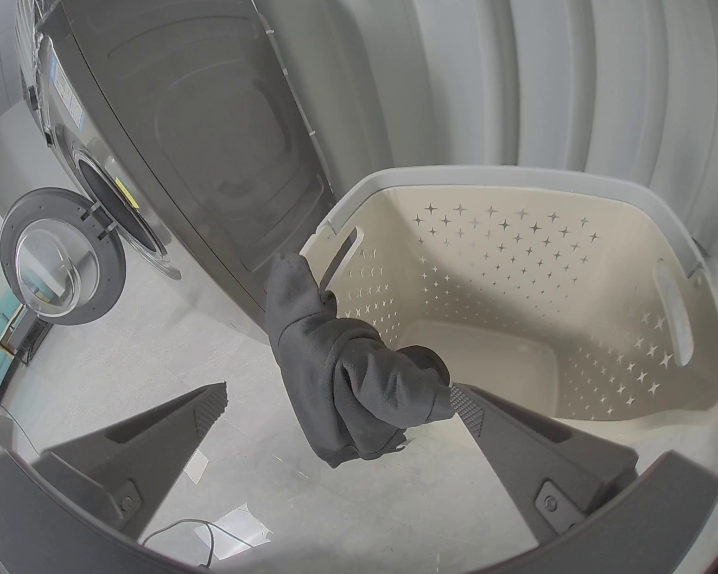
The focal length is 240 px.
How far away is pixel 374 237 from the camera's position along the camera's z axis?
34.1cm

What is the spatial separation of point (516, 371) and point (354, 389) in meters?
0.410

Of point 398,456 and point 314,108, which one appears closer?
point 398,456

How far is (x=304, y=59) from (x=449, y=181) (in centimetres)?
50.2

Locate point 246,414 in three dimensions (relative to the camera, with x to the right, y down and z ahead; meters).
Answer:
(-0.253, 0.305, 0.493)

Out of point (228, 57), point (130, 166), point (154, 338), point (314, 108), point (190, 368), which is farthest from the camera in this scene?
point (154, 338)

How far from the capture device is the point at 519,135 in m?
0.455

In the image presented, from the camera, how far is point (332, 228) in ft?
0.880

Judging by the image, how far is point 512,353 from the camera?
43.4 centimetres

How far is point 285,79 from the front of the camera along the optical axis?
1.254 ft

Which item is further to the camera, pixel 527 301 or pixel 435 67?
pixel 435 67

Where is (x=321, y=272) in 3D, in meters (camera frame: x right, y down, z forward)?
(-0.040, -0.015, 0.259)

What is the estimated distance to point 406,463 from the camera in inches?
14.64

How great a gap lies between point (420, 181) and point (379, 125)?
13.53 inches

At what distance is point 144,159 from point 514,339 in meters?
0.688

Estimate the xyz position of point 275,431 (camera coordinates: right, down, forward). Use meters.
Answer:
(-0.171, 0.314, 0.458)

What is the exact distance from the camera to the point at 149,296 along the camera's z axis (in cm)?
96.3

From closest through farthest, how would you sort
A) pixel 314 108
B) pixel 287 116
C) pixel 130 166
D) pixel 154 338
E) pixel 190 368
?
pixel 130 166 < pixel 287 116 < pixel 314 108 < pixel 190 368 < pixel 154 338

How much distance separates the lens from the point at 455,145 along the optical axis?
1.765ft

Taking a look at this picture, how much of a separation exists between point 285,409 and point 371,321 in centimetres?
29.4

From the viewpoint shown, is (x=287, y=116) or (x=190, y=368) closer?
(x=287, y=116)

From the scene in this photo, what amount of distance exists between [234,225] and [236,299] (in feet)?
0.437

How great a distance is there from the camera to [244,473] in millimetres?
403
